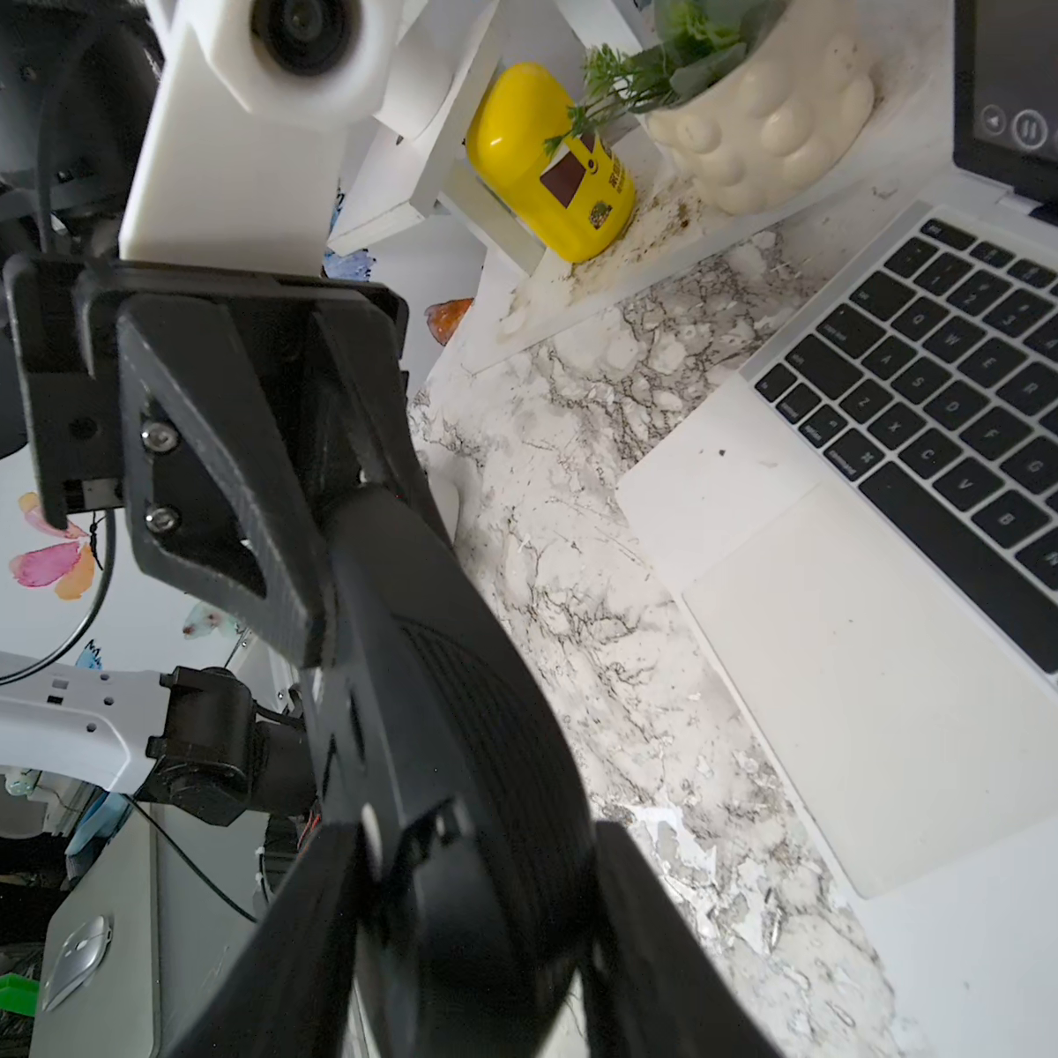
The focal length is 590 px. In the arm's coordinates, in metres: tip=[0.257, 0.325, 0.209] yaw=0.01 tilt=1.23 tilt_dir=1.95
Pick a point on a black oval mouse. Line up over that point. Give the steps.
Black oval mouse: pixel (455, 696)
Spot straight below the gripper: (866, 923)
Error right in the image ≈ 0.021 m, ignoring height (the point only appears left of the landing spot because of the viewpoint)
Error up in the image ≈ 0.015 m
Image right, in the arm's axes = (cos(yaw), sin(yaw)) = (cos(0.01), sin(0.01)) = (1.000, 0.010)
Image up, in the arm's axes = (-sin(yaw), cos(yaw)) = (-0.010, 1.000)
Move = error right × image right + error up × image up = 0.021 × (1.000, 0.010) + 0.015 × (-0.010, 1.000) = (0.021, 0.015) m
New position = tip + move = (0.257, 0.325) + (0.021, 0.015) = (0.278, 0.340) m
Distance to move = √(0.021² + 0.015²) = 0.026 m
Lined up already (within 0.02 m)? 0.026 ≥ 0.02, so no
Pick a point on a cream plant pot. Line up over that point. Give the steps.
Cream plant pot: pixel (758, 127)
Spot straight below the gripper: (866, 923)
Error right in the image ≈ 0.082 m, ignoring height (the point only appears left of the landing spot because of the viewpoint)
Error up in the image ≈ 0.312 m
Image right, in the arm's axes = (cos(yaw), sin(yaw)) = (cos(0.01), sin(0.01)) = (1.000, 0.010)
Image up, in the arm's axes = (-sin(yaw), cos(yaw)) = (-0.010, 1.000)
Move = error right × image right + error up × image up = 0.082 × (1.000, 0.010) + 0.312 × (-0.010, 1.000) = (0.079, 0.313) m
New position = tip + move = (0.257, 0.325) + (0.079, 0.313) = (0.336, 0.638) m
Distance to move = √(0.079² + 0.313²) = 0.323 m
Lined up already (within 0.02 m)? 0.323 ≥ 0.02, so no
